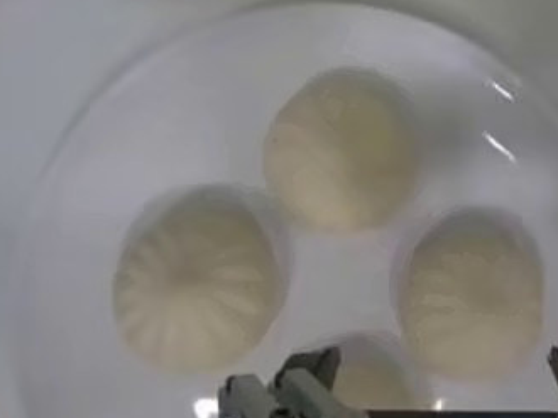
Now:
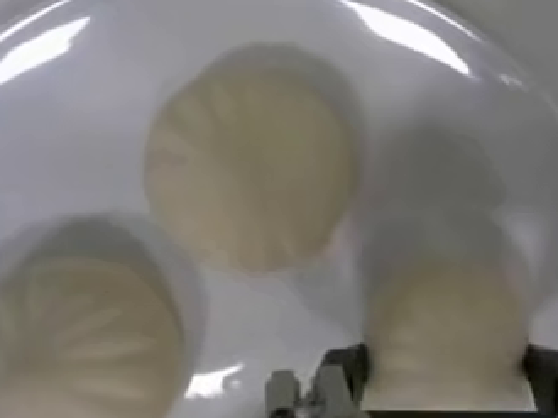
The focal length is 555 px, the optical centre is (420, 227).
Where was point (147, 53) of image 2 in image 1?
[262, 71]
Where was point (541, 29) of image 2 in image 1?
[555, 71]
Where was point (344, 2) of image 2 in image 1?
[410, 42]
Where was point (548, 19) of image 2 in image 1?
out of view
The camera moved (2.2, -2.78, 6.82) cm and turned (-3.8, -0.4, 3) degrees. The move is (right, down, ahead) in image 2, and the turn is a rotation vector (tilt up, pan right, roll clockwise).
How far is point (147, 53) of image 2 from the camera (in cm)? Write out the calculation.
Match in image 1: (262, 71)
Lens distortion: small
With the camera's turn undone = (262, 71) rotated by (3.8, 0.4, -3) degrees = (254, 39)
Disparity in x = 254 − 147 = 107 px
Pixels from centre = 254 − 420 = -166 px
Depth = (focal length × move right − pixels from centre × move ahead) / disparity = (555 × 2.2 − (-166) × 6.82) / 107 = (1221 − (-1132.12)) / 107 = 2353.12 / 107 = 22.0 cm
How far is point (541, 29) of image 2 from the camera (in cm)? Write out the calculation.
Match in image 1: (555, 71)
Lens distortion: small
With the camera's turn undone = (555, 71) rotated by (3.8, 0.4, -3) degrees = (553, 23)
Disparity in x = 553 − 541 = 12 px
Pixels from centre = 553 − 420 = 133 px
Depth = (focal length × move right − pixels from centre × move ahead) / disparity = (555 × 2.2 − 133 × 6.82) / 12 = (1221 − 907.06) / 12 = 313.94 / 12 = 26.2 cm
